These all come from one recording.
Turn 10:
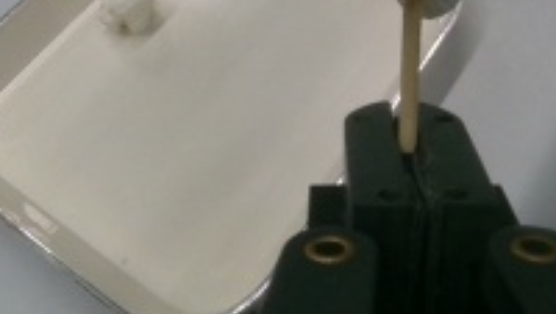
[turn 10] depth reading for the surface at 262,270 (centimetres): 18
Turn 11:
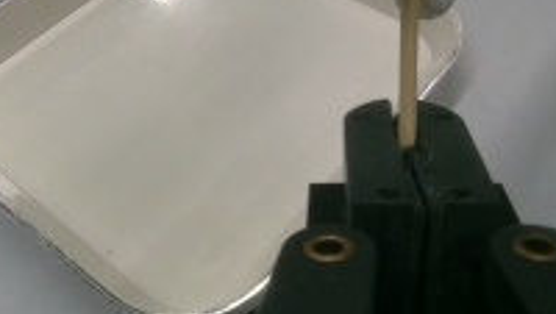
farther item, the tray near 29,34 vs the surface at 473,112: tray near 29,34
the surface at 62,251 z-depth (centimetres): 17
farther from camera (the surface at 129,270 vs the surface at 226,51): surface at 226,51
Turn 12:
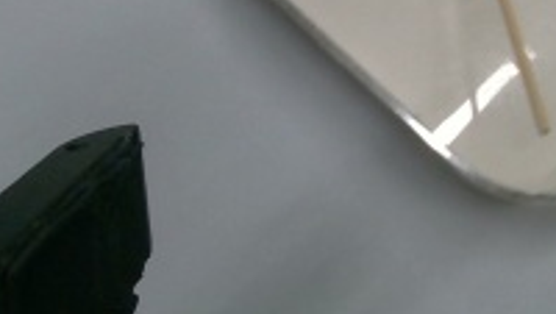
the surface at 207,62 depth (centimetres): 19
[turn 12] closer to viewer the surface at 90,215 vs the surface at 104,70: surface at 90,215
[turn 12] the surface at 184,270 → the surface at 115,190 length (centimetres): 8
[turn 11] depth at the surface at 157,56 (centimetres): 23
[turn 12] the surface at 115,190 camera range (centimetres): 8
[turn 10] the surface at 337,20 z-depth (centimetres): 21
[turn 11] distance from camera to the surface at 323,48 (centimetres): 23
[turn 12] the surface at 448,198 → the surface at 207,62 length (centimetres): 8
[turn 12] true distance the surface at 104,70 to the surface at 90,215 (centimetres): 11
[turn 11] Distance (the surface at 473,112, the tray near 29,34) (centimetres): 17
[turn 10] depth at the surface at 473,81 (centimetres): 19
